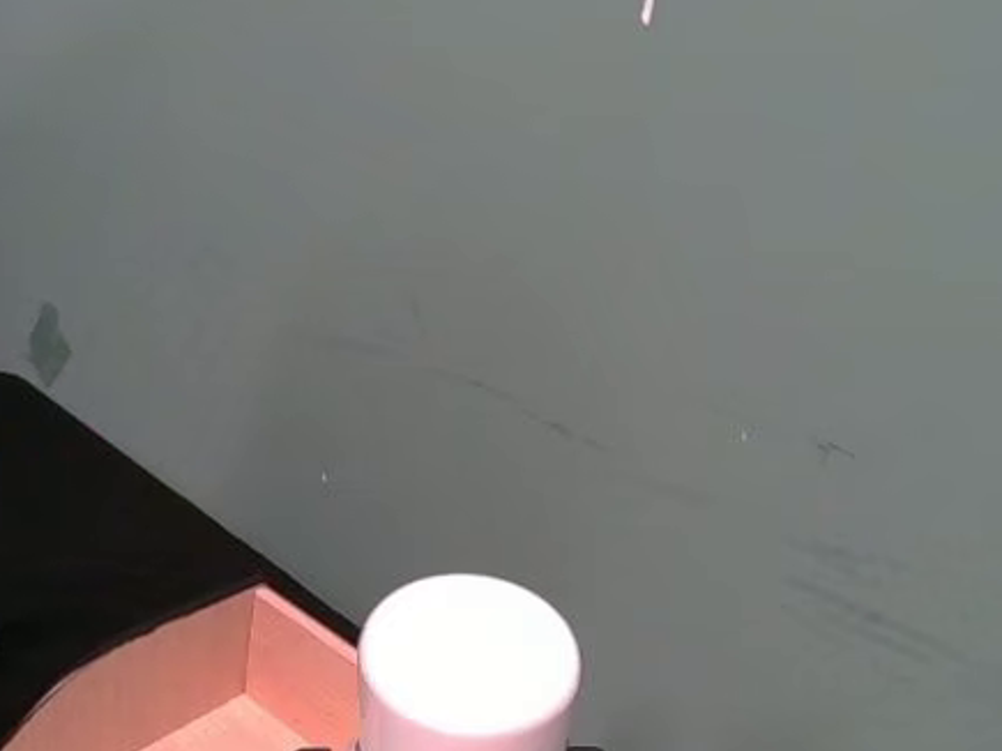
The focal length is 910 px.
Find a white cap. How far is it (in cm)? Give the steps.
Position in the image: (471, 664)
Edge pixels: (362, 701), (572, 701)
Size in pixels = 572 - 362 = 210 px
Actual size ≈ 3.0 cm
Distance from the camera = focal length · actual size / size in pixels = 910 · 3.0 / 210 = 13.0 cm
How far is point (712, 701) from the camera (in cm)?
42.8
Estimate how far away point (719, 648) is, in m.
0.419
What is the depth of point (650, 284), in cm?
39.5
